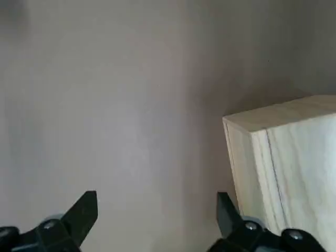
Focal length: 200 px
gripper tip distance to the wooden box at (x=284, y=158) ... 29.3 cm
